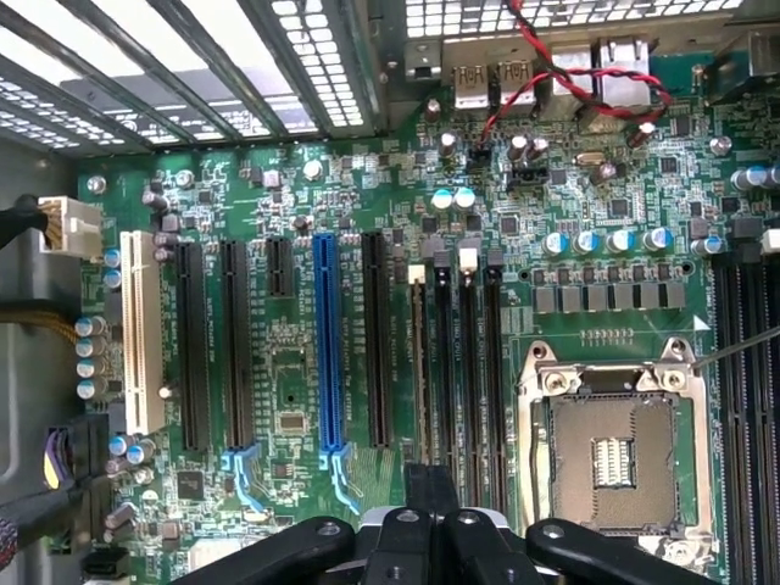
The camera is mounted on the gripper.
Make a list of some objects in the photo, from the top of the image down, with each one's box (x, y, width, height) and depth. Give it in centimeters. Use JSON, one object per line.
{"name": "green motherboard", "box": [78, 56, 696, 528], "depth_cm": 20.1}
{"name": "cylindrical capacitor", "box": [626, 122, 30, 27], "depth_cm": 19.1}
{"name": "cylindrical capacitor", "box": [507, 135, 22, 26], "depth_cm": 19.3}
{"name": "cylindrical capacitor", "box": [731, 166, 37, 25], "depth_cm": 18.9}
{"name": "cylindrical capacitor", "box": [453, 188, 22, 23], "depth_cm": 19.8}
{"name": "cylindrical capacitor", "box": [141, 191, 28, 22], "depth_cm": 21.0}
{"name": "cylindrical capacitor", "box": [642, 227, 32, 25], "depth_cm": 19.1}
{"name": "cylindrical capacitor", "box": [606, 229, 29, 25], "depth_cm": 19.3}
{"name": "cylindrical capacitor", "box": [572, 230, 28, 25], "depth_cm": 19.4}
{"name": "white PCI slot", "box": [121, 232, 44, 203], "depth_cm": 20.1}
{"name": "black RAM slot", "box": [361, 232, 31, 216], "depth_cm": 20.0}
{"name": "cylindrical capacitor", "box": [541, 232, 27, 25], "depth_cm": 19.4}
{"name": "cylindrical capacitor", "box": [691, 235, 33, 22], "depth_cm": 19.0}
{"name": "black PCIe slot", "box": [219, 241, 35, 207], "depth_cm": 20.7}
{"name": "black PCIe slot", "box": [176, 243, 34, 208], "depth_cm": 20.7}
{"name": "black PCIe slot", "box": [484, 267, 23, 247], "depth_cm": 19.5}
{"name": "cylindrical capacitor", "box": [102, 269, 20, 21], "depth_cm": 20.9}
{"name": "black PCIe slot", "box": [458, 274, 26, 233], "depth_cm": 20.0}
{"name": "cylindrical capacitor", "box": [108, 434, 30, 23], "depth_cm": 20.7}
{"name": "cylindrical capacitor", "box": [126, 439, 30, 27], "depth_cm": 20.8}

